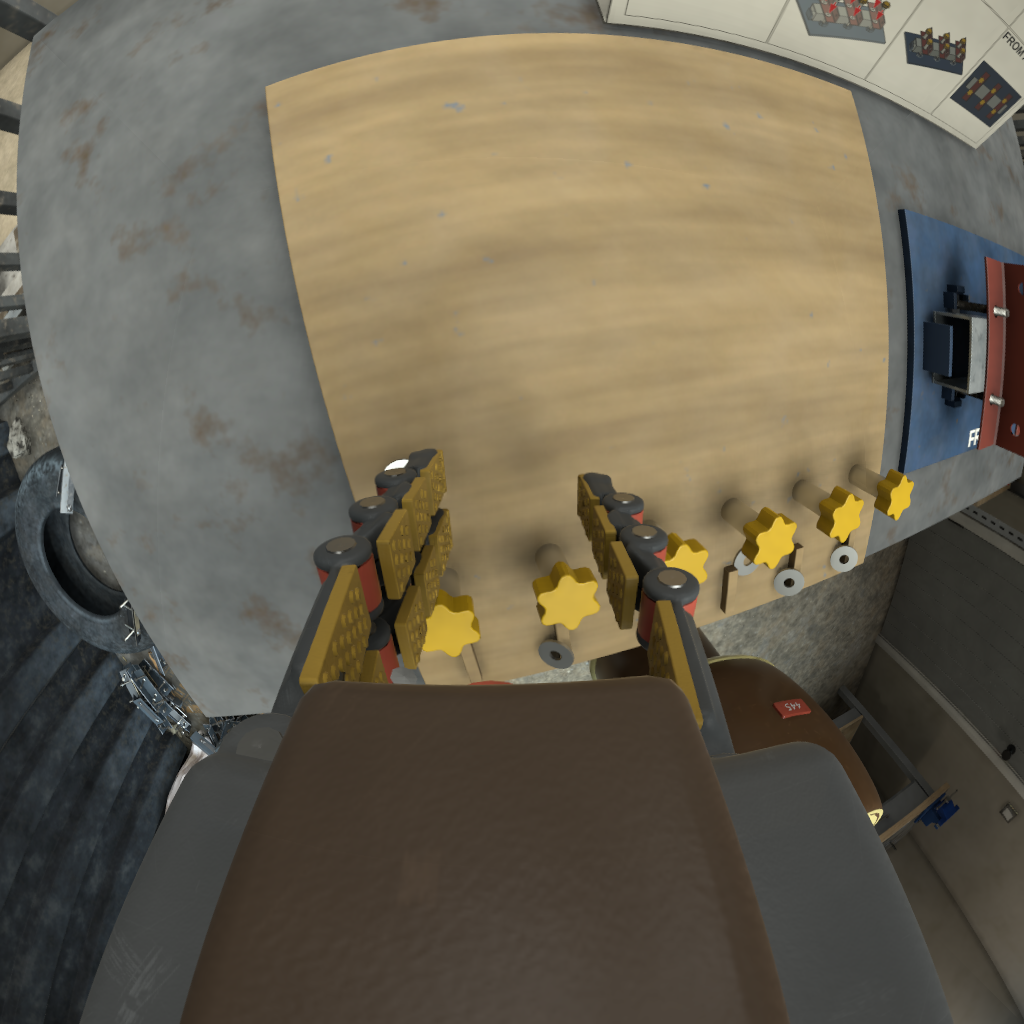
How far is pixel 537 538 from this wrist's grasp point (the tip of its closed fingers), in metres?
0.08

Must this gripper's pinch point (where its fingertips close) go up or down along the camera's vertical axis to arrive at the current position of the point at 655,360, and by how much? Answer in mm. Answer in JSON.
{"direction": "up", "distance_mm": 81}

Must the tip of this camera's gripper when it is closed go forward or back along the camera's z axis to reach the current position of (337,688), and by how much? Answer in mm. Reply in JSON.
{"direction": "back", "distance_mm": 137}

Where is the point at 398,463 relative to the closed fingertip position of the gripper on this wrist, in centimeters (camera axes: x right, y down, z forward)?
(-5.7, -2.6, 5.0)

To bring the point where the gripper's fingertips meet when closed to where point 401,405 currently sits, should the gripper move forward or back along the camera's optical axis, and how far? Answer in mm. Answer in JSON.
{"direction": "forward", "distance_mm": 41}

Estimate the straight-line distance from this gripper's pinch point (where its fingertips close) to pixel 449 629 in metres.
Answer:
0.07

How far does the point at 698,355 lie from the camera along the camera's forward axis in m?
0.22

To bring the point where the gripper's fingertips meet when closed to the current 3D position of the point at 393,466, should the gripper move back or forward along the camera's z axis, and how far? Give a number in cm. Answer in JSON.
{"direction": "forward", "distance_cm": 5.0}

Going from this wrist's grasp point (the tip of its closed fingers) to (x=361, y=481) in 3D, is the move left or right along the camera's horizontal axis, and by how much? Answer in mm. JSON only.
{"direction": "left", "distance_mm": 77}

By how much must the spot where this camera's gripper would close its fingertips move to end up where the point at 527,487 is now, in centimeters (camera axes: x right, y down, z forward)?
(0.8, -1.5, 6.7)

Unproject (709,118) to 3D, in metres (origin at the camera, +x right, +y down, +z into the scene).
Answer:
(0.108, -0.214, 0.163)

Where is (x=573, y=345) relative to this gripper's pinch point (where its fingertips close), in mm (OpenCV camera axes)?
(30, -83, 40)

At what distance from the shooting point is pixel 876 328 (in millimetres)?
224

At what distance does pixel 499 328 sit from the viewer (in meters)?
0.20

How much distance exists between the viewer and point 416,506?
13.4 cm

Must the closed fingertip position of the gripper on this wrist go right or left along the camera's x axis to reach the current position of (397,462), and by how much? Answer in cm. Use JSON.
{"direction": "left", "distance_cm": 5.7}

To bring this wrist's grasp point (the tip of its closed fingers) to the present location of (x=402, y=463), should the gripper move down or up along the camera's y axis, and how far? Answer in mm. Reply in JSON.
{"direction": "up", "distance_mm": 26}
